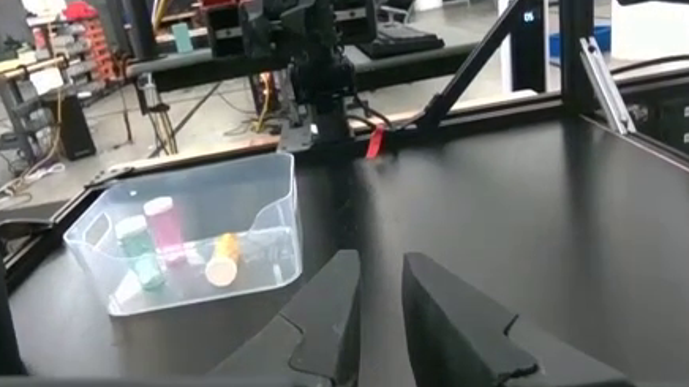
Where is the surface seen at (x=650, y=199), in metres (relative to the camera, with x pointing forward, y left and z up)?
(0.398, -0.236, -0.005)

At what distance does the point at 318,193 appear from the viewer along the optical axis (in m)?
0.497

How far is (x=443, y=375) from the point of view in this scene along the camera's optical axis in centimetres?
7.9

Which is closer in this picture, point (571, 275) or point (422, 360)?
point (422, 360)

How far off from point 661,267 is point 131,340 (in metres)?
0.353

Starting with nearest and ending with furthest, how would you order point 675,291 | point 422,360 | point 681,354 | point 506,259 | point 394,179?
point 422,360 → point 681,354 → point 675,291 → point 506,259 → point 394,179

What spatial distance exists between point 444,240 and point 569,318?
0.114 metres

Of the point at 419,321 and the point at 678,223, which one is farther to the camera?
the point at 678,223

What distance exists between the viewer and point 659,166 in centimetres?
44.3

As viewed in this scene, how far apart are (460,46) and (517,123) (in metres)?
0.182

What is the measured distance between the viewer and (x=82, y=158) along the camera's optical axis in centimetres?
309.5

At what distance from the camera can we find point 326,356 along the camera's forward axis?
6.3 centimetres

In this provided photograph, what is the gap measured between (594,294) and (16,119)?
3.826 metres

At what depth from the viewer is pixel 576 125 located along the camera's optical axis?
1.816ft

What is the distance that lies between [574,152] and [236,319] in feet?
1.147

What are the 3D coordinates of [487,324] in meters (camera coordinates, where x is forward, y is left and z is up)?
(0.072, -0.020, -0.018)

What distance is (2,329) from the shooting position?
0.373m

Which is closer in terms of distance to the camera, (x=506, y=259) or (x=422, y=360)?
(x=422, y=360)

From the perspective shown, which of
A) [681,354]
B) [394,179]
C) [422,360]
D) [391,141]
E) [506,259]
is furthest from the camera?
[391,141]

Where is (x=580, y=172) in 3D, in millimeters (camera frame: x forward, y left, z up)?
(454, -208, 18)

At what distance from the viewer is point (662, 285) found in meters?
0.311

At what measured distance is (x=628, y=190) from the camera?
0.417 meters

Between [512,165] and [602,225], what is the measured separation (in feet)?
0.411
